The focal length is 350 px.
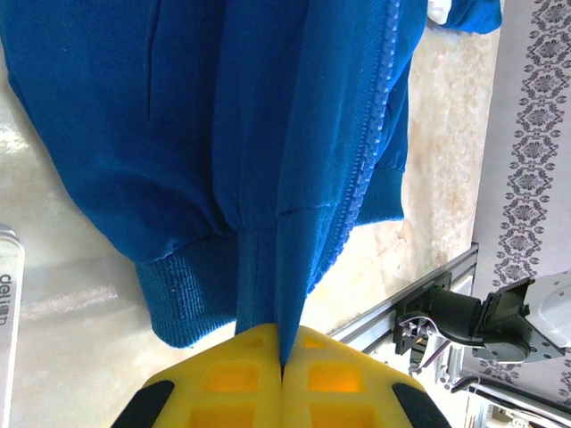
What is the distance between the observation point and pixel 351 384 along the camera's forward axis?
73mm

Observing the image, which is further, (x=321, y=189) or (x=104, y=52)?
(x=104, y=52)

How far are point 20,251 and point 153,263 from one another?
0.154ft

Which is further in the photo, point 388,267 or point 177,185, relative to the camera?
point 388,267

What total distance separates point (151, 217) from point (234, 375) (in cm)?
8.7

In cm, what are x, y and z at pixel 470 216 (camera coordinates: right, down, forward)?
(35.1, -0.1, 64.0)

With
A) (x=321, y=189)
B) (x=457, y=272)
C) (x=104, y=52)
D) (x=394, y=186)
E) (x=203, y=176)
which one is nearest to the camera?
(x=321, y=189)

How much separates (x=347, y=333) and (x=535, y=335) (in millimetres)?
214

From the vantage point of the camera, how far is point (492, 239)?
2.320 feet

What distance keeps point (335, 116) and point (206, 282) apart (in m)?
0.102

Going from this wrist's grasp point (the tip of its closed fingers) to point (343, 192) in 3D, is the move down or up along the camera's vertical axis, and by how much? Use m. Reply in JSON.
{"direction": "up", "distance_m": 0.040}

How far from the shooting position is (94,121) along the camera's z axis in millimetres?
126

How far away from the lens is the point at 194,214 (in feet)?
0.497

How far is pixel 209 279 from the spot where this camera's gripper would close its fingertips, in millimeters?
72

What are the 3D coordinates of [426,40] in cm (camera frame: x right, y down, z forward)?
(15.9, -19.1, 37.6)

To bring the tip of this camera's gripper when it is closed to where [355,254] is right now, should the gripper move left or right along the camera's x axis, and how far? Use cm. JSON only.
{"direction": "right", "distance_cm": 6.8}

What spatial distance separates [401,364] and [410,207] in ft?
0.700

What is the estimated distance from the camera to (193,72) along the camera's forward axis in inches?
5.60

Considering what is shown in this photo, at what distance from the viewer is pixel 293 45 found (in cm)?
9.4

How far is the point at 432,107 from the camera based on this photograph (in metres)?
0.417

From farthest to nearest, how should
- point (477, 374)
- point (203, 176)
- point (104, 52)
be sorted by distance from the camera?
point (477, 374)
point (203, 176)
point (104, 52)

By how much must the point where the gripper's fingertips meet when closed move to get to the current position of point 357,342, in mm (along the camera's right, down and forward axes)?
(77, 92, 258)

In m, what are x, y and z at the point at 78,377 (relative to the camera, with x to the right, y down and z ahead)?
(-0.085, 0.068, 0.146)

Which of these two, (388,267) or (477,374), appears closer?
(388,267)

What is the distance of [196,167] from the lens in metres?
0.151

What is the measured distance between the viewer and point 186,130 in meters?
0.148

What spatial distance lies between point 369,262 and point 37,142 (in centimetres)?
29.0
